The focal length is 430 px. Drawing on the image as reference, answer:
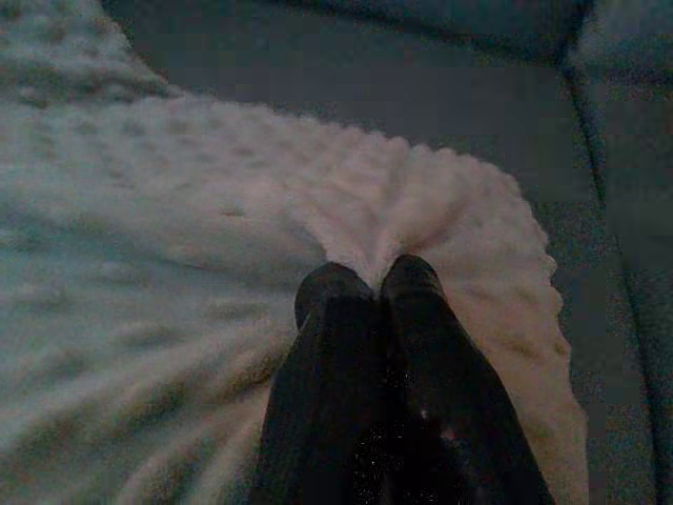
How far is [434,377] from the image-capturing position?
0.198 ft

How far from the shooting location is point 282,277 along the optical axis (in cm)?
10.8

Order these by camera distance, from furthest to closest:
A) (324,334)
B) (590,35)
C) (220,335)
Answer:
(590,35) > (220,335) > (324,334)

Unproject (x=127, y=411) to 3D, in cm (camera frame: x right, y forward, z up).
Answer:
(-3.9, 7.9, -3.0)

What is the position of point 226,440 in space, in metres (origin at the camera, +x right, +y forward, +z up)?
(-0.021, 0.079, -0.035)

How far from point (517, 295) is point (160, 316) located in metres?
0.103

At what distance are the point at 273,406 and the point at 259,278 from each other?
1.97 inches

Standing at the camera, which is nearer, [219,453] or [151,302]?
[219,453]

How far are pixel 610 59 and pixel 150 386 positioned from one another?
55.9cm

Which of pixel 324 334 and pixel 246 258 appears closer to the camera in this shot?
pixel 324 334

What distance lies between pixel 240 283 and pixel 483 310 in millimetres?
65

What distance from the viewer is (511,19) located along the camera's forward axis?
1.533 ft

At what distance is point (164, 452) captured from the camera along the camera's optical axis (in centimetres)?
7.7

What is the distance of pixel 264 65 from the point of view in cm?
35.5

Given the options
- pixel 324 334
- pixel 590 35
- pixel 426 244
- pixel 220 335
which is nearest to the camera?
pixel 324 334

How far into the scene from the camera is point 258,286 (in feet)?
0.357

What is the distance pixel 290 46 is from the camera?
1.276 feet

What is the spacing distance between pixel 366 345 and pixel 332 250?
38mm

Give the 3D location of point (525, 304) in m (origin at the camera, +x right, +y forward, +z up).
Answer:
(0.057, 0.130, -0.017)

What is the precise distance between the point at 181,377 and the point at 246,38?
1.243 ft

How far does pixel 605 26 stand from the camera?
45.6 cm

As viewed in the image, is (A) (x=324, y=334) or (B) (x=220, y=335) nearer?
(A) (x=324, y=334)

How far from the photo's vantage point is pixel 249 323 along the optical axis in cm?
9.9
